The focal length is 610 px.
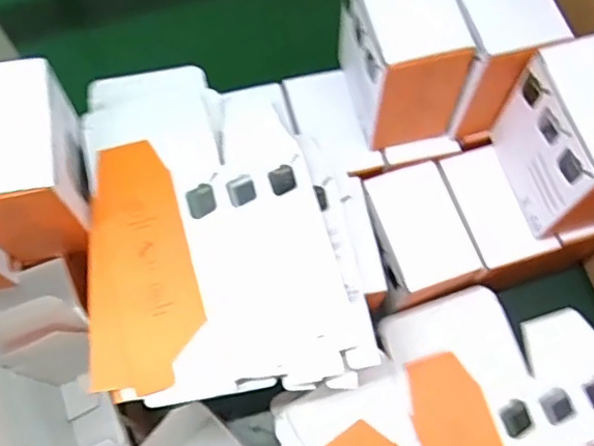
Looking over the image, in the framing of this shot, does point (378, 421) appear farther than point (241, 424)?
No

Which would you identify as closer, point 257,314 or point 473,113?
point 257,314

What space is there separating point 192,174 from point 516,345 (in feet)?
0.917

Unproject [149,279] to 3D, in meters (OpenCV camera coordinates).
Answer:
(-0.103, 0.040, 0.428)

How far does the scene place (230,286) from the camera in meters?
0.428

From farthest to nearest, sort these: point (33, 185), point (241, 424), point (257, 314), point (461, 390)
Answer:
point (241, 424) > point (461, 390) > point (257, 314) > point (33, 185)

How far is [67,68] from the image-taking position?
3.023ft

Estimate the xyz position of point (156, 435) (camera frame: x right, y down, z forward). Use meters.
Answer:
(-0.118, 0.178, 0.513)

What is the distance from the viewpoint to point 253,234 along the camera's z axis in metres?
0.442

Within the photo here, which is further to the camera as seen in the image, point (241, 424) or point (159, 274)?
point (241, 424)

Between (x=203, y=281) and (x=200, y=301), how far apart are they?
0.014 meters

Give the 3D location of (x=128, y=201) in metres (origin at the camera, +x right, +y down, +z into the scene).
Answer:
(-0.124, -0.016, 0.447)

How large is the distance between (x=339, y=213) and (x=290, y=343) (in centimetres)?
11.1

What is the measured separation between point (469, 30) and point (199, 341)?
0.277m

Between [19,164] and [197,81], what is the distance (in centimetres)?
17.0

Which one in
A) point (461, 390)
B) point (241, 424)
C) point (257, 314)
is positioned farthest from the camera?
point (241, 424)

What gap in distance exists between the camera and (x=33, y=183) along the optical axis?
372 millimetres

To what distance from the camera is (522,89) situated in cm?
43.5

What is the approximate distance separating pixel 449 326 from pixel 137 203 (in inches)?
10.36

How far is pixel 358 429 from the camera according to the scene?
1.570 feet

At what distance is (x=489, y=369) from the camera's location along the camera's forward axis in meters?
0.476

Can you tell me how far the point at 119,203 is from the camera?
1.468 ft

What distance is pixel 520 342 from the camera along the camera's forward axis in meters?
0.473
